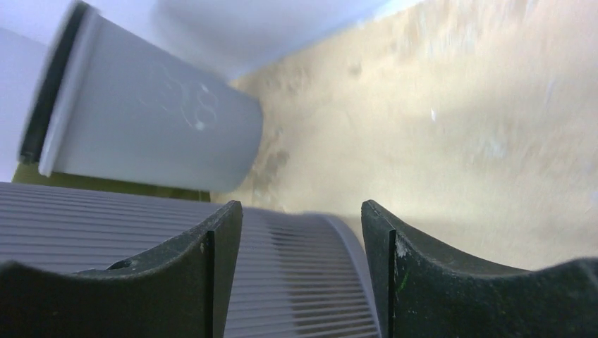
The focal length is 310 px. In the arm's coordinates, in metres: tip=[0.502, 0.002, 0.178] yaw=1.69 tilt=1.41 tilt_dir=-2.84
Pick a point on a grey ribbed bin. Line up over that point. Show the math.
Grey ribbed bin: pixel (71, 229)
Going straight down, the gripper lands at: (452, 247)
Error right in the image: about -0.115 m
Error up in the image: about -0.004 m
Image right, in the arm's axes = (cos(yaw), sin(yaw)) = (cos(1.69), sin(1.69)) = (-0.119, 0.993)
Image up, in the arm's axes = (-sin(yaw), cos(yaw)) = (-0.993, -0.119)
Move = error right * image right + error up * image up = -0.115 * (-0.119, 0.993) + (-0.004) * (-0.993, -0.119) = (0.018, -0.114) m
Target = tip + move = (0.502, 0.002) + (0.018, -0.114) = (0.520, -0.112) m
Length of the move = sqrt(0.018^2 + (-0.114)^2) = 0.115 m
Lined up to begin with (within 0.02 m)? 0.115 >= 0.02, so no
